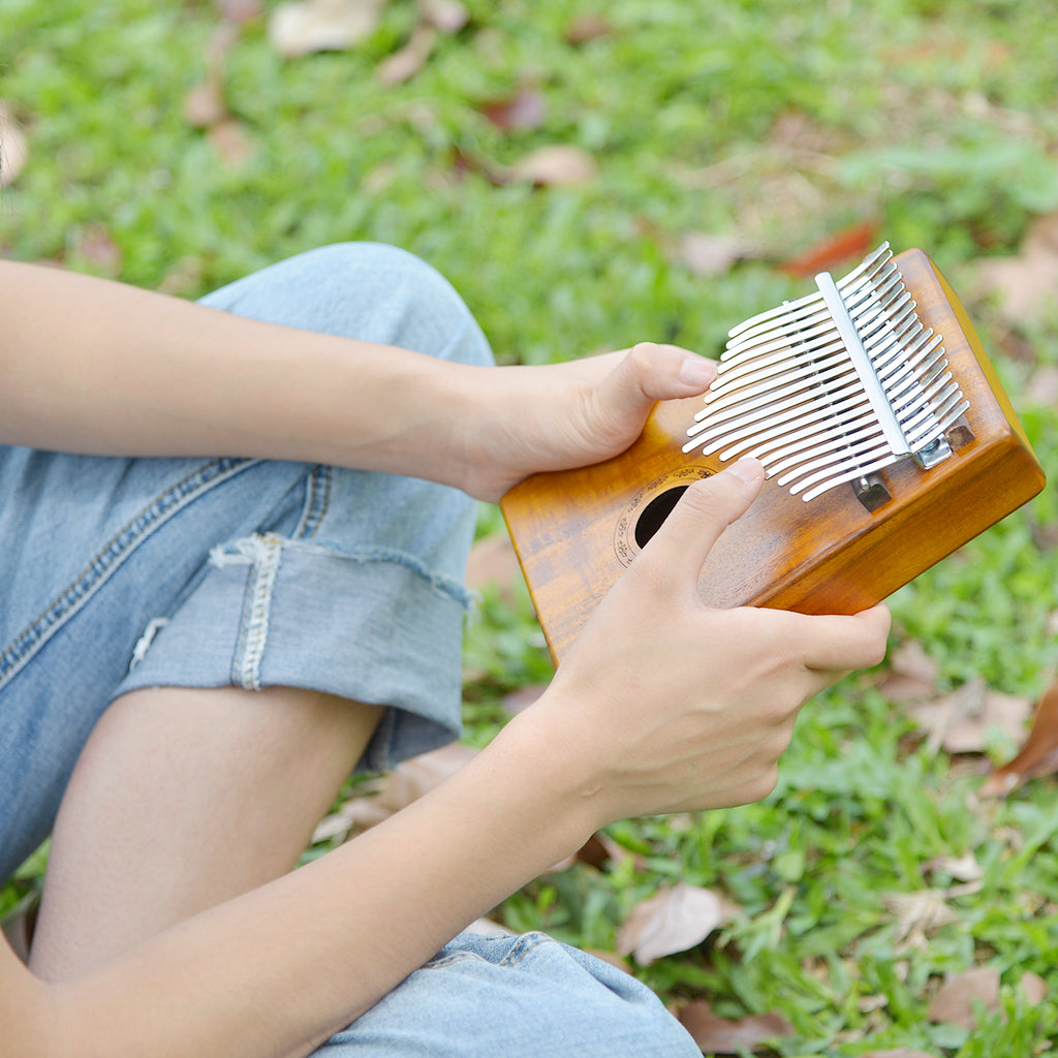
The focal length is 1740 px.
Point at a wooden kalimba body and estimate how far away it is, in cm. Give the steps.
Position in the image: (819, 444)
Edge pixels: (523, 571), (997, 381)
Size in pixels = √((997 − 523)² + (571 − 381)²) = 511 px
True size ≈ 16.5 cm
Distance from the camera = focal length × true size / size in pixels = 1740 × 16.5 / 511 = 56.2 cm
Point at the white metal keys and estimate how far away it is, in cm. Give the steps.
Position in the image: (832, 384)
Edge pixels: (684, 445), (941, 340)
Size in pixels = √((941 − 684)² + (445 − 340)²) = 278 px
True size ≈ 9.0 cm
Distance from the camera = focal length × true size / size in pixels = 1740 × 9.0 / 278 = 56.3 cm
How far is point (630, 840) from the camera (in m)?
0.72
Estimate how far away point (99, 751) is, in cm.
59.5
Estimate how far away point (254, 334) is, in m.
0.62
